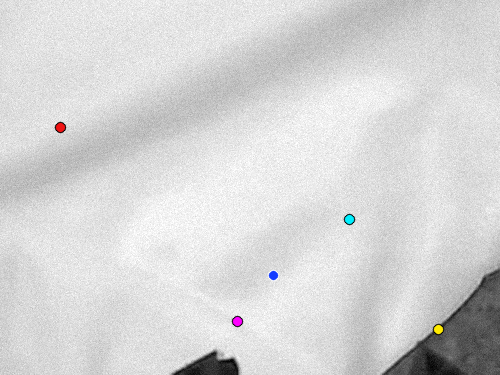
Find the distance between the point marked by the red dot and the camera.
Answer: About 7.6 inches
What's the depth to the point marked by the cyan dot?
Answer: About 7.8 inches
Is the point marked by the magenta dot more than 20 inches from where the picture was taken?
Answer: No
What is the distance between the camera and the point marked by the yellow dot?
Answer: About 8.1 inches
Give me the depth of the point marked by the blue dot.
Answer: About 8.0 inches
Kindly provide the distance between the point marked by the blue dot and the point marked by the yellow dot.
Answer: About 1.8 inches
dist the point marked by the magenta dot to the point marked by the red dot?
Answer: About 2.5 inches
